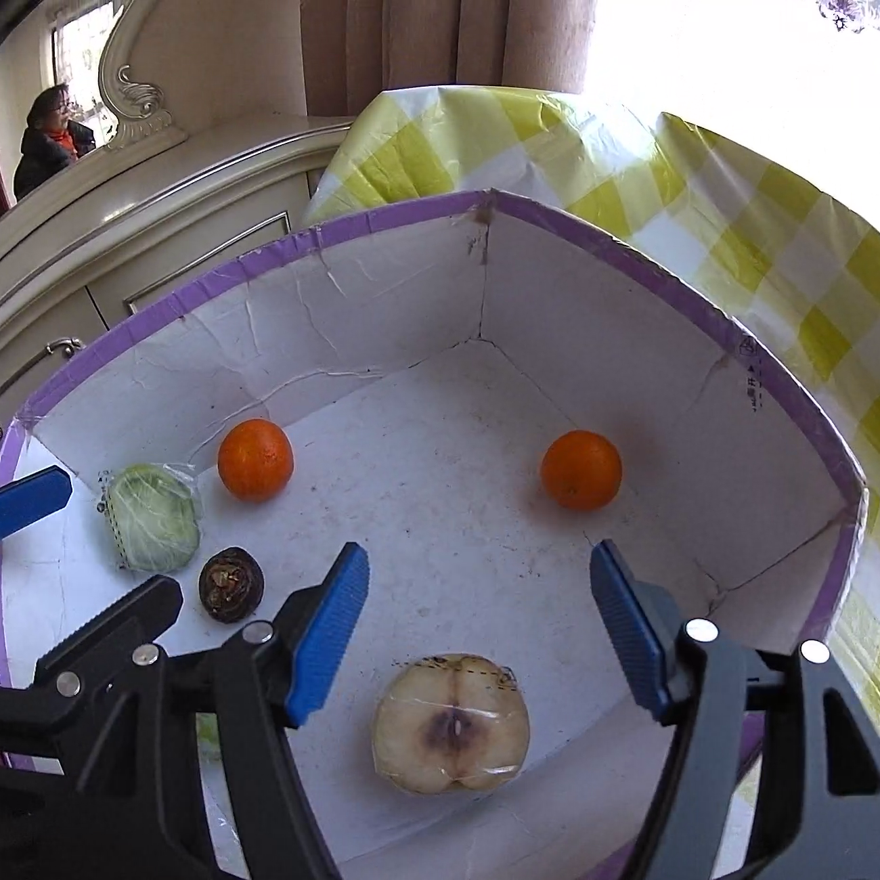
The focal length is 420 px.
Operator: Tap the orange fruit located at 582,462 on its side nearest the dark wrinkled fruit located at 232,581. Does it scoot left or right as the camera sees it?
Robot: Right.
Operator: Turn the photo upside down with a half-turn. Is the orange fruit located at 582,462 then to the left or right of the dark wrinkled fruit located at 232,581?
Robot: Left.
